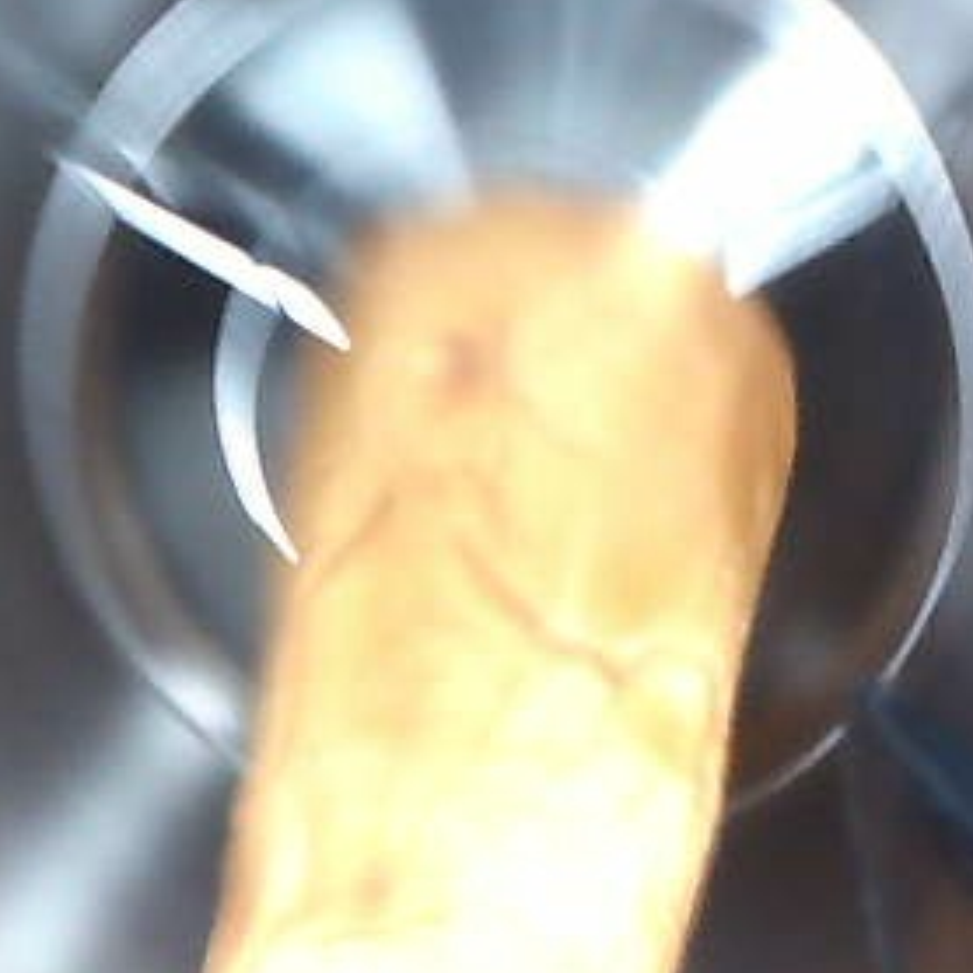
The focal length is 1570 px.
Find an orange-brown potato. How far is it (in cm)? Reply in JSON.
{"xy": [502, 694], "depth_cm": 14.2}
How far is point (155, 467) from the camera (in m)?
0.200
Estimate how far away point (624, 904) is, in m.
0.145
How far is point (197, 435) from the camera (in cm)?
20.1
